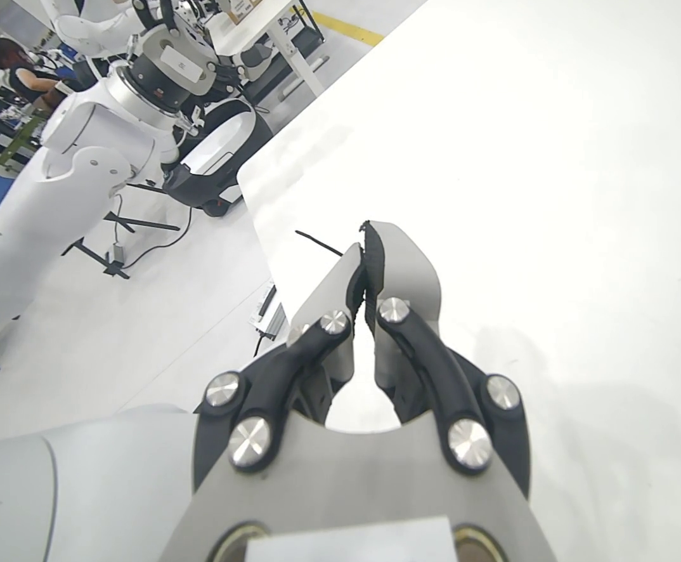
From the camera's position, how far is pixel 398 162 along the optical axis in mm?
367

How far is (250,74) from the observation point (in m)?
0.345

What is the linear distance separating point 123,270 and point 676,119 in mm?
3065

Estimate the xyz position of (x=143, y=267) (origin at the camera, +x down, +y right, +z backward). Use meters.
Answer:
(-0.124, -1.471, -2.332)

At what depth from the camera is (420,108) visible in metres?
0.379

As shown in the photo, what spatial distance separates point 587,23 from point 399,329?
0.475 m

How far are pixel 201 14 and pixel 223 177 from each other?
805 millimetres

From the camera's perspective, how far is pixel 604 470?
0.183 metres

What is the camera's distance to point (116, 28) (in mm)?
1107

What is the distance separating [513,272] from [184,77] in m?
0.430

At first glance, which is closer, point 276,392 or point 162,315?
point 276,392

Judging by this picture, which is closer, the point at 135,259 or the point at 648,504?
the point at 648,504

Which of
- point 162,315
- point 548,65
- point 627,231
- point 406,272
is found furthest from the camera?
point 162,315

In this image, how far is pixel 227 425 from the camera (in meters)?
0.073

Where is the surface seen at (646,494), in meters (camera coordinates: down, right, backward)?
(0.131, 0.189, -0.170)

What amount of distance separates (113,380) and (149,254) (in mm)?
911

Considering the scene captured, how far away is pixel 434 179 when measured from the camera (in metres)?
0.328

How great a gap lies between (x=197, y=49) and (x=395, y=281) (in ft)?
1.317

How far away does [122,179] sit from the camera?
388 mm

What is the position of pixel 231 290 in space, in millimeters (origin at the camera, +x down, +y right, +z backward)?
(36, -573, -1655)

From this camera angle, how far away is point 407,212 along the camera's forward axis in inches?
13.12

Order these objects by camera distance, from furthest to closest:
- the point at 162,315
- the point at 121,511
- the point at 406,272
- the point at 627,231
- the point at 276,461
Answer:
1. the point at 162,315
2. the point at 121,511
3. the point at 627,231
4. the point at 406,272
5. the point at 276,461

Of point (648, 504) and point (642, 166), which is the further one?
point (642, 166)
